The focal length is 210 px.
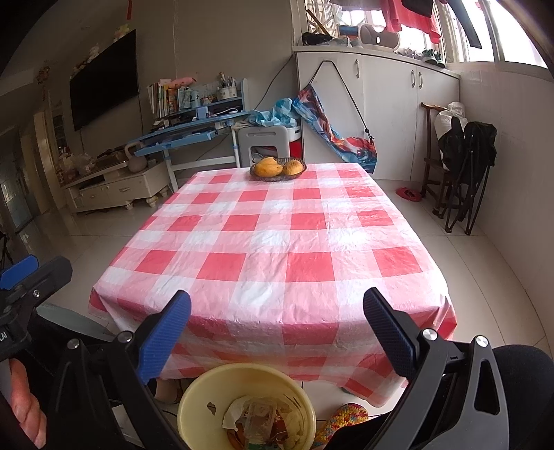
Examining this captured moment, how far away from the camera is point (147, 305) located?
0.696 ft

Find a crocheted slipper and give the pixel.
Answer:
(341, 420)

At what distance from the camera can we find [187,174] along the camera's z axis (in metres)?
1.690

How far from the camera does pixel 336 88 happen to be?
1.022m

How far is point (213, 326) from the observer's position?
0.664ft

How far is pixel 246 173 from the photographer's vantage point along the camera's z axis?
0.562m

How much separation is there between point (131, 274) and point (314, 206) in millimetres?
326

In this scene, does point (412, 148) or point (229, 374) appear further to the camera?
point (412, 148)

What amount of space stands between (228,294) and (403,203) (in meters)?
1.362

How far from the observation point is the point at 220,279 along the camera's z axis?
0.244 m

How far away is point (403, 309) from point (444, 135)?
3.848ft

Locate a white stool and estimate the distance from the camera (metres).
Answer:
[264, 143], 1.237 metres

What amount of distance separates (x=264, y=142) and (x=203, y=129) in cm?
38.2

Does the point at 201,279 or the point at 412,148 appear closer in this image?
the point at 201,279

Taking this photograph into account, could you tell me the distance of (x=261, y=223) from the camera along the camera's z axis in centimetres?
34.8

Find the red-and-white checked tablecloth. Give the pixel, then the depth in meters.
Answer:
[270, 242], 0.300 meters

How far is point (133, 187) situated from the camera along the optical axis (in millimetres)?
1385

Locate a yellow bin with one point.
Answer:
(194, 408)

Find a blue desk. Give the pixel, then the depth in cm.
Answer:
[187, 133], 106.4 cm

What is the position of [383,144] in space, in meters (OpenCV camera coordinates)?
(0.696, -0.573, 1.179)

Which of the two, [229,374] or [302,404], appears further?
[229,374]

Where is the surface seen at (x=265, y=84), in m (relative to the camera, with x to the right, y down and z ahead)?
(-0.084, -1.041, 1.242)
